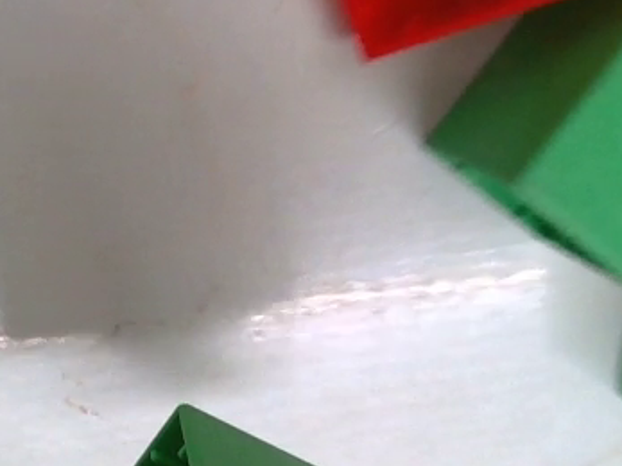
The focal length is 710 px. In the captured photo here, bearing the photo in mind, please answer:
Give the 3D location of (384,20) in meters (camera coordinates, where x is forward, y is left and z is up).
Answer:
(0.112, -0.011, 0.032)

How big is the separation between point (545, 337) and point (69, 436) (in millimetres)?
98

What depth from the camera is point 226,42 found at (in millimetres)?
117

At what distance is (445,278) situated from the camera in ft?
0.461

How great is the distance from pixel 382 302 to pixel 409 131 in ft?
0.107

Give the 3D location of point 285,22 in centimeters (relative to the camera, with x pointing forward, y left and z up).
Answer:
(11.8, 0.4, 3.5)

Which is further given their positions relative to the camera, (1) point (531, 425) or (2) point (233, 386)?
(1) point (531, 425)

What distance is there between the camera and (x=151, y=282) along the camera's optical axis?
12.5 cm

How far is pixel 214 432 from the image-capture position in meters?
0.087

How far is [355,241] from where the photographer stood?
0.133 m

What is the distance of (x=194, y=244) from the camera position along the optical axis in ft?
0.411

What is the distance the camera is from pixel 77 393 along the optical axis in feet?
0.419

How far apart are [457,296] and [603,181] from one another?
0.044m

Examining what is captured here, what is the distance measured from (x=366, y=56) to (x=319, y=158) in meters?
0.020

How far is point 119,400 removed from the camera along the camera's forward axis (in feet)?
0.428

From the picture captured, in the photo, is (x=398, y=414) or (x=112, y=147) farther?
(x=398, y=414)

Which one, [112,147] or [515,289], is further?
[515,289]

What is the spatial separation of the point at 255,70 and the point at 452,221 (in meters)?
0.047

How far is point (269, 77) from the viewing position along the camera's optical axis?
0.120 meters

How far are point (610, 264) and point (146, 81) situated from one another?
0.077 meters

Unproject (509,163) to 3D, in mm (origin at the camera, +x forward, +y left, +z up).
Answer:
(107, -28, 10)
